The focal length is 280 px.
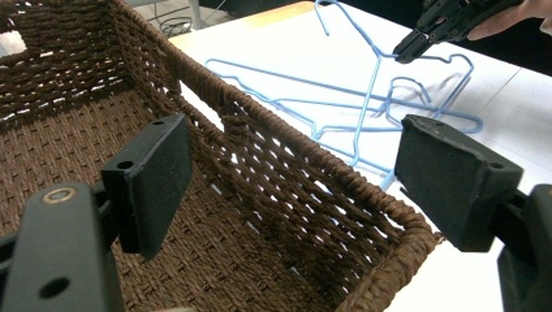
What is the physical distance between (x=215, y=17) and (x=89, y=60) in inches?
77.92

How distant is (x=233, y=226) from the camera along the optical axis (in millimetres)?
239

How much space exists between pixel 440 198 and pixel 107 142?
0.315 m

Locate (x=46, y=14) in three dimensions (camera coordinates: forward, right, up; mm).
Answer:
(280, -229, 141)

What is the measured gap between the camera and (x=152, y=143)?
0.082 metres

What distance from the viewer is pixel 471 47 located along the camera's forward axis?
22.29 inches

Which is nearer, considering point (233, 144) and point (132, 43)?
point (233, 144)

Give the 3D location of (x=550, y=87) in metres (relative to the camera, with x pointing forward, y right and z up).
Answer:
(0.442, 0.431, 0.108)

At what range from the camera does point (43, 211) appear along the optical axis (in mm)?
62

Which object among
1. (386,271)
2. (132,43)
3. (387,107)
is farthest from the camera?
(387,107)

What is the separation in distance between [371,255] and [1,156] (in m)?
0.347

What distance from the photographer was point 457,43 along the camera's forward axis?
569 millimetres

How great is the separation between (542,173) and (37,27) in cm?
55.7

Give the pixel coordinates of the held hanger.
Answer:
[365,111]

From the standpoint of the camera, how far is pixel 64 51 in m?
0.308

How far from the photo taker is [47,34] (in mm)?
289

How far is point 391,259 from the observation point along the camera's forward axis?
0.107 metres

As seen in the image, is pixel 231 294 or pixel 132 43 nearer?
pixel 231 294
